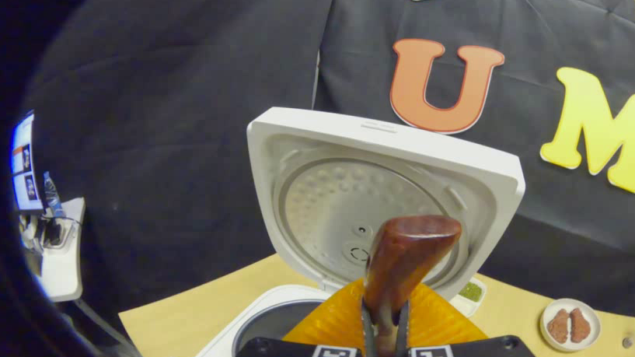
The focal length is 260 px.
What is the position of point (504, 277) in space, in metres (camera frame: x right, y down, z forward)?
(0.522, 0.337, 0.520)

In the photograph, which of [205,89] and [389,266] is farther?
[205,89]

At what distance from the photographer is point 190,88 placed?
2.120ft

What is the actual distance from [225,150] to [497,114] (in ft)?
2.57

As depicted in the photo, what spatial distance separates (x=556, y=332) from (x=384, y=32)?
3.523 ft

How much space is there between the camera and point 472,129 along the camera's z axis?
0.56 m

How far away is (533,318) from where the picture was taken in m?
0.32

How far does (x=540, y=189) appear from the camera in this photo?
1.465ft

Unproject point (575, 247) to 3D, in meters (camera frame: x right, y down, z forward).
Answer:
(0.666, 0.220, 0.366)

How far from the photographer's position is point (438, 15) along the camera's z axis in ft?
1.77

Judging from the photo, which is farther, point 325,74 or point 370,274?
point 325,74

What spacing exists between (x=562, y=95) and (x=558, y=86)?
2.9cm

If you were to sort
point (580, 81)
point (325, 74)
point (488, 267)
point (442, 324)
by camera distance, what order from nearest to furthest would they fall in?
point (442, 324)
point (580, 81)
point (488, 267)
point (325, 74)

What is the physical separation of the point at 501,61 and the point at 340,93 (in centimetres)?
51.3

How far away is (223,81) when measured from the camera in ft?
2.07

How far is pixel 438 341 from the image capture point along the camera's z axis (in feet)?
0.21

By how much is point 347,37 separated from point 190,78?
53.4cm

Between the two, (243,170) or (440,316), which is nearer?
(440,316)

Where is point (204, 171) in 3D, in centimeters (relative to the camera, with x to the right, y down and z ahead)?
(-36.5, -2.5, 74.0)

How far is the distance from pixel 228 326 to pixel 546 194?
0.79 meters

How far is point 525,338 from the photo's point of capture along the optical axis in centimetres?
27.0

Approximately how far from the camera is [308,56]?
2.416ft

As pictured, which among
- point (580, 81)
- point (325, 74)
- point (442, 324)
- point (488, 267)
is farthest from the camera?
point (325, 74)
